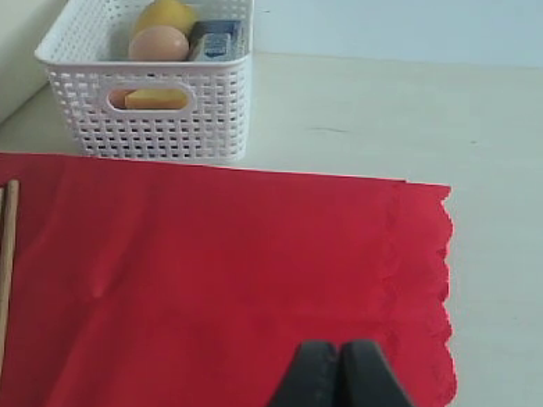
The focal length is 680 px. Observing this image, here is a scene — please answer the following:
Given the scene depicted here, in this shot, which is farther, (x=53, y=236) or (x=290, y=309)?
(x=53, y=236)

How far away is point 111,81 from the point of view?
0.487 meters

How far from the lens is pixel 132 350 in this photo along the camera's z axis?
38.5 cm

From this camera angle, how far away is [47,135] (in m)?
0.566

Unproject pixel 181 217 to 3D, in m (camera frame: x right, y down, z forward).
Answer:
(-0.060, 0.009, 0.467)

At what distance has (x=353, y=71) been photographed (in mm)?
654

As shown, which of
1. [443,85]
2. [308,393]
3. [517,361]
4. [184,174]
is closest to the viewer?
[308,393]

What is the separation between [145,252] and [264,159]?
0.447 feet

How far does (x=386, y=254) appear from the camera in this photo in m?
0.433

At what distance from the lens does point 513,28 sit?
0.631 meters

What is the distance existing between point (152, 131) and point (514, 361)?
30.0cm

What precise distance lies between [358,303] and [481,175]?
171mm

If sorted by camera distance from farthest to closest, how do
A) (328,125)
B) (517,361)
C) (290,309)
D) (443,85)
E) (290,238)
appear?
(443,85)
(328,125)
(290,238)
(290,309)
(517,361)

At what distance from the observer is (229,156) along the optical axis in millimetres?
535

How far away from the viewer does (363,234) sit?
447 mm

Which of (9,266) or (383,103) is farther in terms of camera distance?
(383,103)

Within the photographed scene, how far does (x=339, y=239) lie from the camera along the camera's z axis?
44.6 cm

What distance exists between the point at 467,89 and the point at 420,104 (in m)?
0.054

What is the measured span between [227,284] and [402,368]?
0.119 m

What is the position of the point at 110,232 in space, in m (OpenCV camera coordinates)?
(-0.105, 0.019, 0.460)

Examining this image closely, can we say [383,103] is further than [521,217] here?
Yes

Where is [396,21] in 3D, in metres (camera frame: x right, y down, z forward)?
(0.120, -0.175, 0.650)
